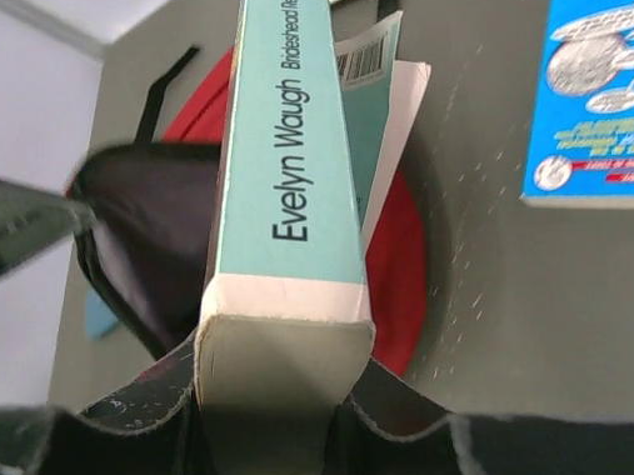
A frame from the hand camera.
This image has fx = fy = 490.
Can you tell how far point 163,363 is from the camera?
approximately 3.7 inches
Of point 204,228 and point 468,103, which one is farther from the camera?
point 468,103
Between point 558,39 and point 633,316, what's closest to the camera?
point 633,316
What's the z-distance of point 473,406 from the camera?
approximately 14.1 inches
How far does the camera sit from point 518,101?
approximately 15.5 inches
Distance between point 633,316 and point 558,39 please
approximately 7.9 inches
